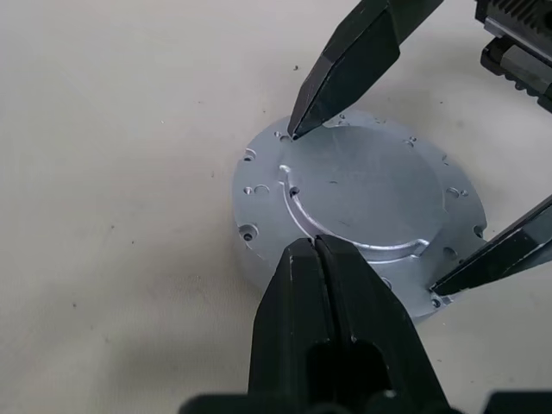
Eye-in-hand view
1. Please tell me the depth of the point at (417,151) as seen from the camera. Answer in inches.
about 5.4 inches
2. Compute the depth of the lid at pixel (366,194) in camera coordinates. Answer in inches.
about 4.8 inches
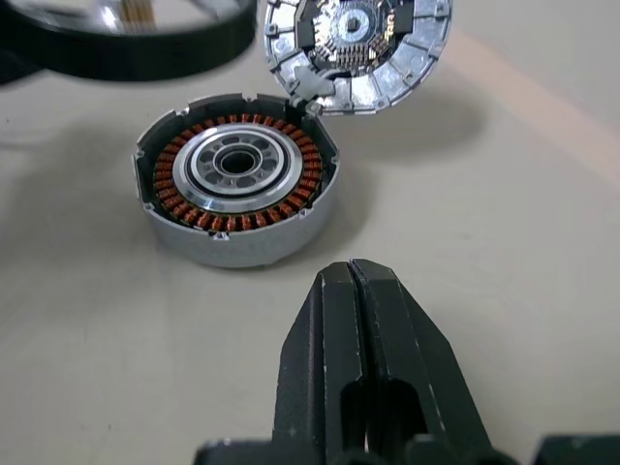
3. Please tell me the depth of the point at (307,47) as seen from the camera. Answer in inches.
about 7.7 inches
4. Compute the depth of the motor housing at pixel (237,188) in camera coordinates. Answer in inches.
about 6.7 inches
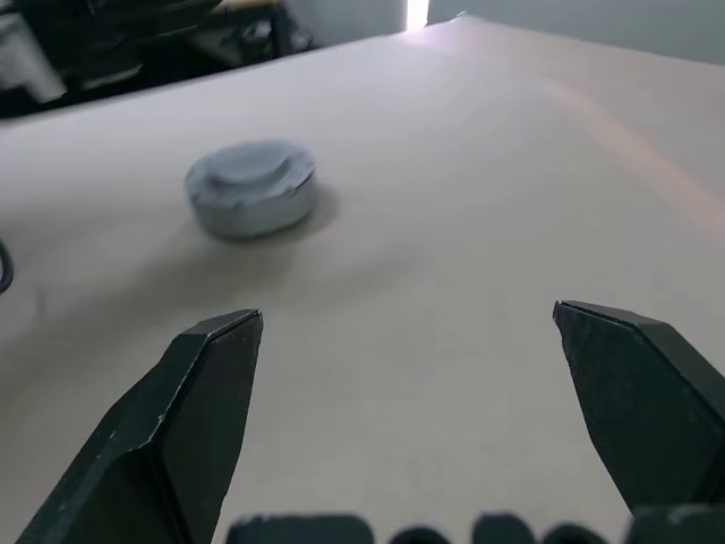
5. Please tell me the depth of the lid at pixel (250,169) as seen from the camera. Answer in inches.
about 13.4 inches
6. Compute the depth of the point at (185,459) in camera coordinates. Answer in inches.
about 2.5 inches
